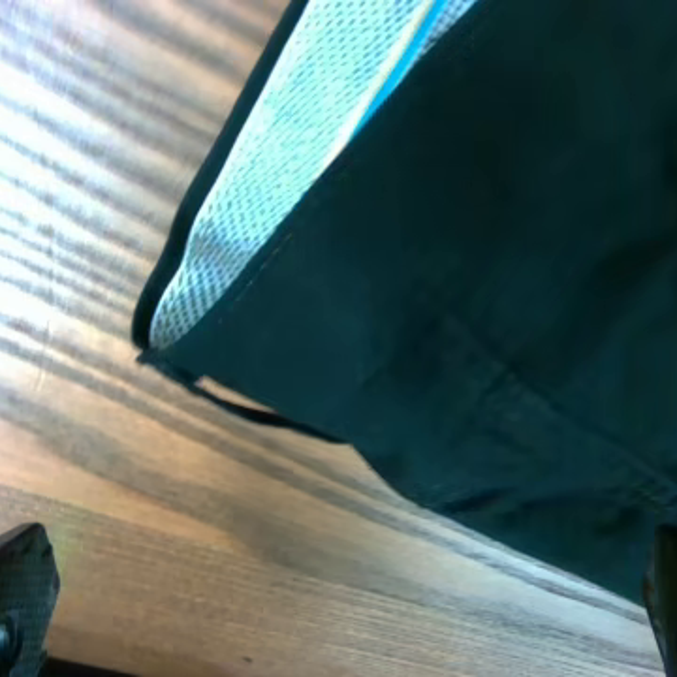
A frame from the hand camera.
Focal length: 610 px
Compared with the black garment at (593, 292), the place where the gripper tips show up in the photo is lower.
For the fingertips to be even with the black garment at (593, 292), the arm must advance 2.8 inches.
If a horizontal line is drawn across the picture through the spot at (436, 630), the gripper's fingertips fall above it.
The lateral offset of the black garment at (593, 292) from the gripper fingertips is 2.4 inches right.
